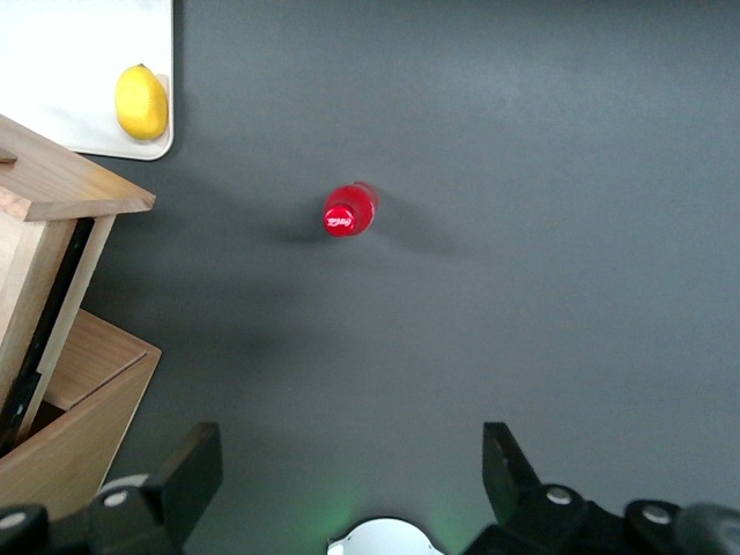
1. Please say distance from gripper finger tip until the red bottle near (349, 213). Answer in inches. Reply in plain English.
The red bottle near (349, 213) is located 10.2 inches from the end effector's fingertips.
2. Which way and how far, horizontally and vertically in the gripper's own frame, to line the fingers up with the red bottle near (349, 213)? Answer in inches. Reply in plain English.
The alignment correction needed for the red bottle near (349, 213) in gripper coordinates is 0.6 inches to the left and 3.1 inches up.
